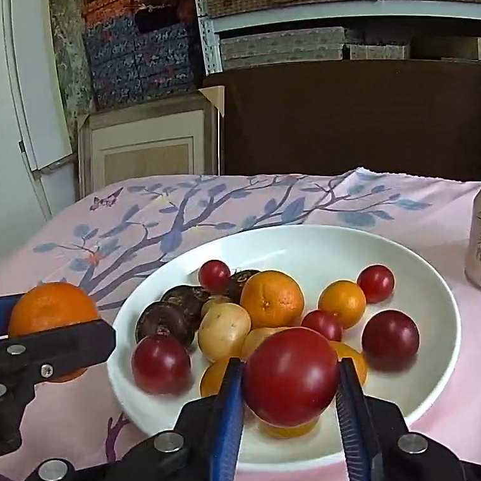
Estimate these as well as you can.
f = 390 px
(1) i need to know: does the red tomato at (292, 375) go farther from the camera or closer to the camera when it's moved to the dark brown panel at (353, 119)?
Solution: farther
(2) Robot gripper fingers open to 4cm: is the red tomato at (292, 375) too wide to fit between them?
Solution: no
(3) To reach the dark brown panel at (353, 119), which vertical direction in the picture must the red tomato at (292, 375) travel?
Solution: up
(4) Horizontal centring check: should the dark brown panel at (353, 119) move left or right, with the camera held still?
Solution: left
